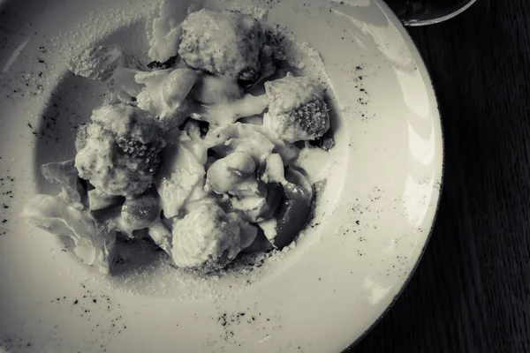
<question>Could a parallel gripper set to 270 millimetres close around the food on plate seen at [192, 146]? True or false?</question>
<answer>True.</answer>
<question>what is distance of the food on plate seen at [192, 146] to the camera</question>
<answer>401 millimetres.</answer>
